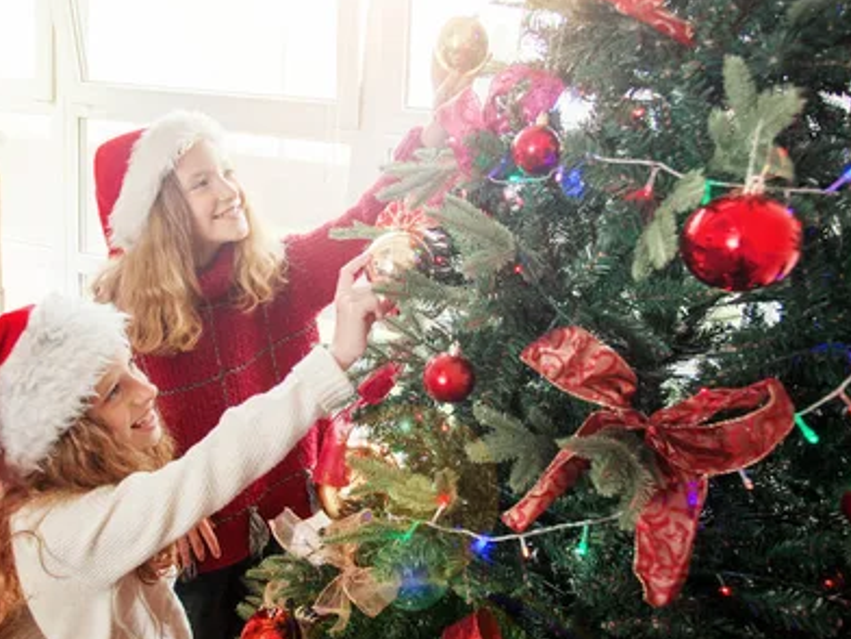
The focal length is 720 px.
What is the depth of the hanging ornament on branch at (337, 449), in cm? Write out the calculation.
Opposite edges: (390, 361), (325, 513)
Physical size: about 22.9 cm
Size in the image = sqrt((390 - 325)^2 + (513 - 361)^2) = 165 px
Distance = focal length * physical size / size in the image = 720 * 22.9 / 165 = 99.9 cm
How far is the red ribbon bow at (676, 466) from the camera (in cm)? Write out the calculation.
Opposite edges: (521, 356), (794, 427)
Physical size: about 24.3 cm
Size in the image = sqrt((794 - 521)^2 + (427 - 356)^2) = 282 px
Distance = focal length * physical size / size in the image = 720 * 24.3 / 282 = 62.0 cm
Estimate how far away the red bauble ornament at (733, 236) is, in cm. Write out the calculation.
Opposite edges: (679, 242), (801, 242)
Physical size: about 8.8 cm
Size in the image = 801 - 679 = 122 px
Distance = focal length * physical size / size in the image = 720 * 8.8 / 122 = 51.9 cm
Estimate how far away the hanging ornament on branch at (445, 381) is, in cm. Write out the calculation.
Opposite edges: (422, 377), (474, 377)
Physical size: about 5.5 cm
Size in the image = 474 - 422 = 52 px
Distance = focal length * physical size / size in the image = 720 * 5.5 / 52 = 76.2 cm
